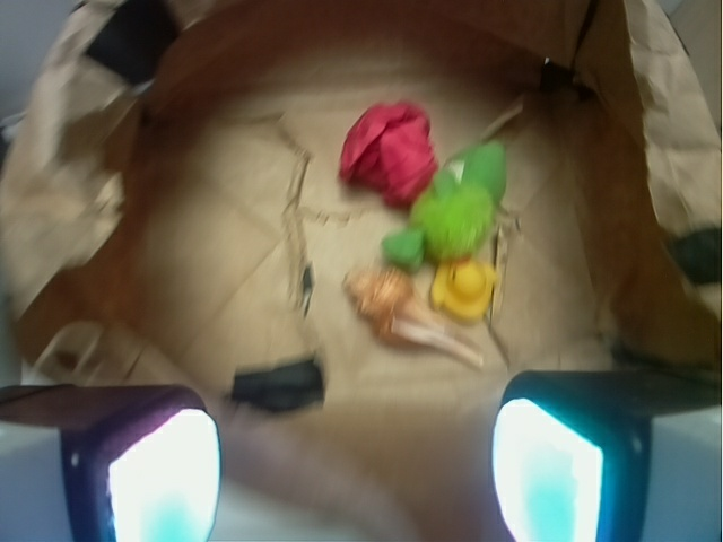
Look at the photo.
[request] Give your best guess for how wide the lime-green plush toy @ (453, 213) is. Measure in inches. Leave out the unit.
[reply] 1.4
